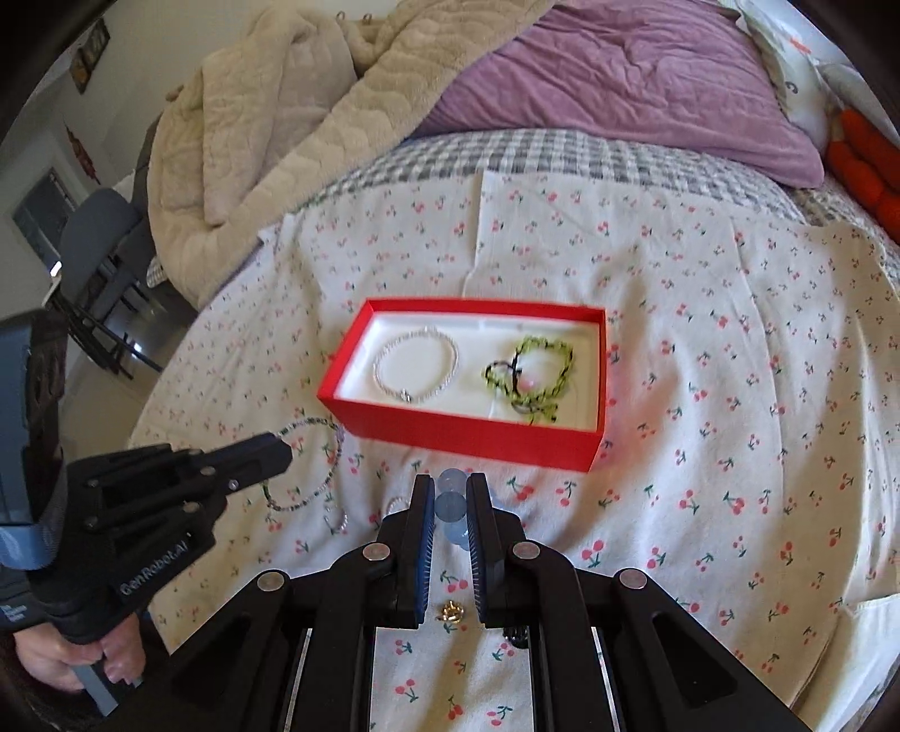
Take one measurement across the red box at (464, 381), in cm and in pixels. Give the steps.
Actual size ~ 10.6 cm
Endpoints: (455, 452), (475, 299)
Size in the image = sqrt((475 - 455)**2 + (452 - 299)**2) = 154 px
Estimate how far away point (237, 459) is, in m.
0.137
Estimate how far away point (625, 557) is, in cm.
16.8
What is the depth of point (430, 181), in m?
0.362
